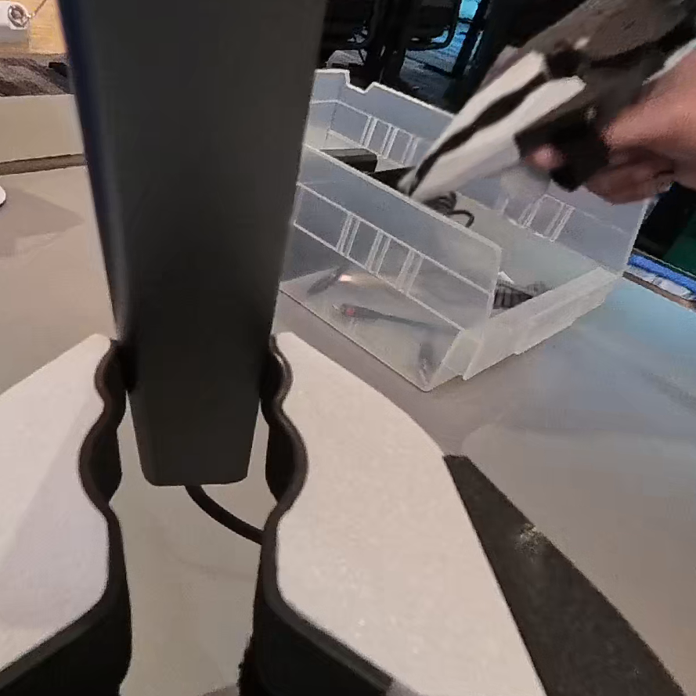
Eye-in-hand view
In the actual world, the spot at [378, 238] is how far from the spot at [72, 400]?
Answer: Roughly 0.300 m.
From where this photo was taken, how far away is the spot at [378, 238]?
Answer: Roughly 0.382 m.
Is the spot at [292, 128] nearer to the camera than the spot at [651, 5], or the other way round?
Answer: The spot at [292, 128] is closest.
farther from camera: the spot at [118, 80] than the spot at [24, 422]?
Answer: no
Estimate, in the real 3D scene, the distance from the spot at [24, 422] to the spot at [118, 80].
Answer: approx 0.053 m
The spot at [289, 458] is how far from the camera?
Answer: Approximately 0.096 m.
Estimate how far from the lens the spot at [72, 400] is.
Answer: Roughly 0.096 m from the viewpoint.
